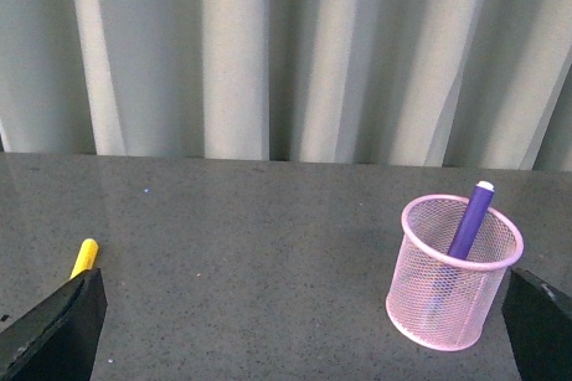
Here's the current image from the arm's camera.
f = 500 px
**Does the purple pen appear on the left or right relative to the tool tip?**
right

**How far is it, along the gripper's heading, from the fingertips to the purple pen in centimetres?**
25.7

